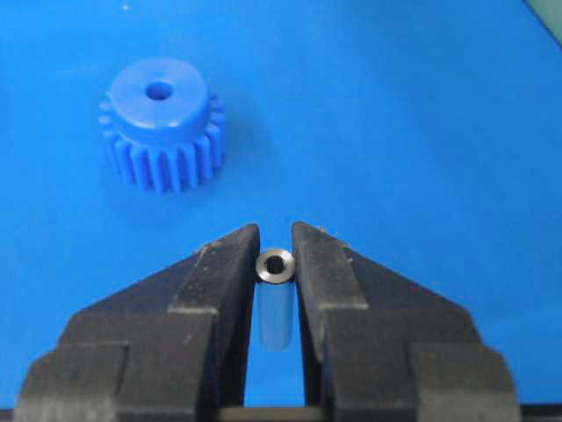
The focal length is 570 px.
The range from the camera to the shaft at pixel x=276, y=265 is 13.8 cm.
The shaft at pixel x=276, y=265 lies at a distance from the point at x=458, y=365 of about 6.5 cm.
The 3D distance between the point at x=16, y=16 and the point at x=522, y=212 comes to 33.7 cm.
The point at x=522, y=212 has a depth from the camera of 30.5 cm.
From the viewpoint of this photo, the point at x=324, y=188 is 30.9 cm away.
The distance between the lens and the point at x=279, y=204 is 30.2 cm.
In the comparison between the point at x=249, y=67 and the point at x=458, y=365, the closer to the camera is the point at x=458, y=365.
The point at x=249, y=67 and the point at x=383, y=132 are 9.5 cm apart.
